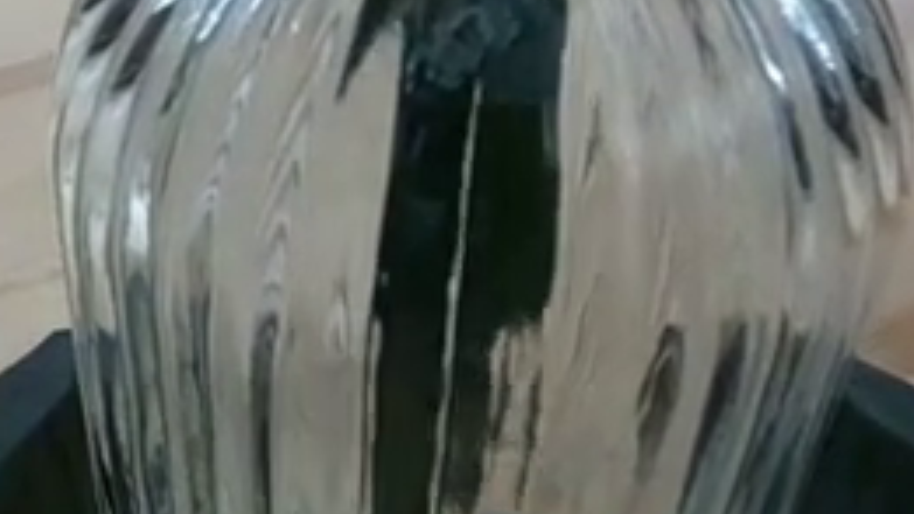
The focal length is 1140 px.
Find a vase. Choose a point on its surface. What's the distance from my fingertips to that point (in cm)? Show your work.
Where the fingertips would meet: pixel (434, 384), depth: about 11.0 cm
Vase: pixel (485, 106), depth: about 6.7 cm
Ahead = object depth - fingertip depth = 6.7 - 11.0 = -4.3 cm
Right of the fingertips: about -0.1 cm
Down from the fingertips: about -2.4 cm
Total distance = sqrt(ahead^2 + right^2 + down^2) = sqrt((-4.3)^2 + (-0.1)^2 + (-2.4)^2) = 4.9 cm
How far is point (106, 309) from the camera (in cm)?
8.1
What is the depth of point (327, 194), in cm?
7.0
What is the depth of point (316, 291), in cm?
7.2
